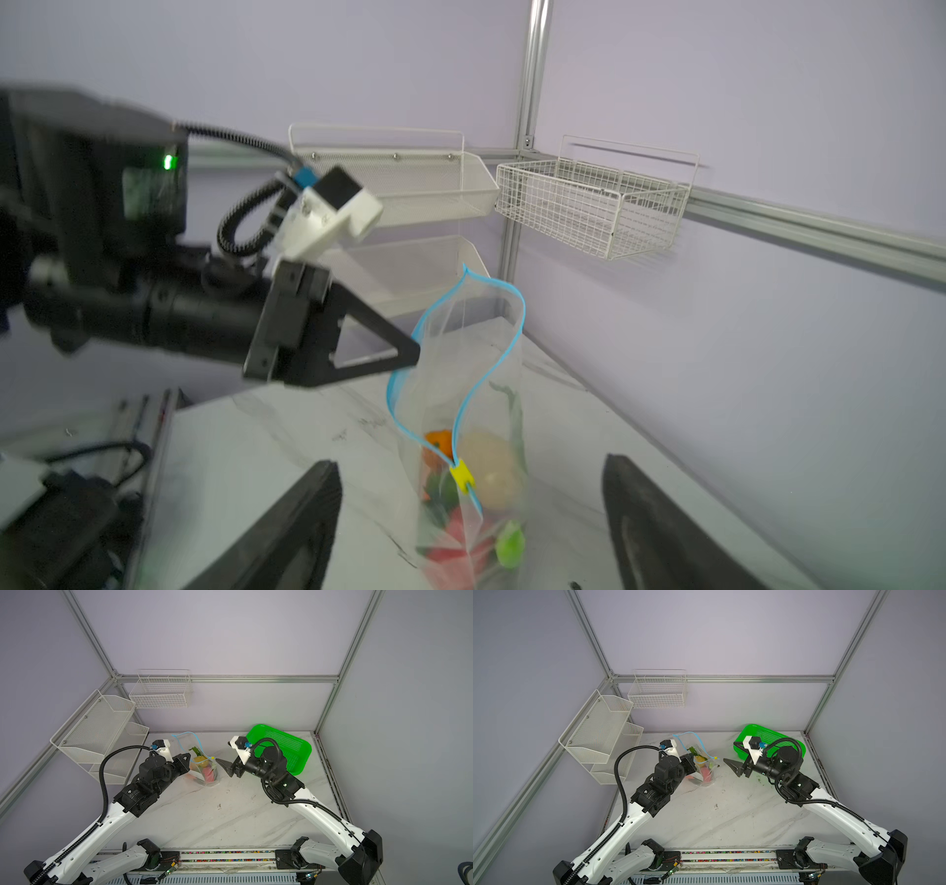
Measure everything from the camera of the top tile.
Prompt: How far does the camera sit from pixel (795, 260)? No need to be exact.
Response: 40 cm

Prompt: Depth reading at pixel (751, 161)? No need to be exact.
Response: 42 cm

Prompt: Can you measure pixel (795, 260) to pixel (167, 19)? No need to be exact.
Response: 85 cm

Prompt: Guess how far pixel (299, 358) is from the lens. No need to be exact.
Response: 21 cm

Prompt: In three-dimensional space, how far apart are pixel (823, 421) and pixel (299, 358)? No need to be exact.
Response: 59 cm

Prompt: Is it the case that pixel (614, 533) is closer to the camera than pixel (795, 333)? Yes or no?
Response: Yes

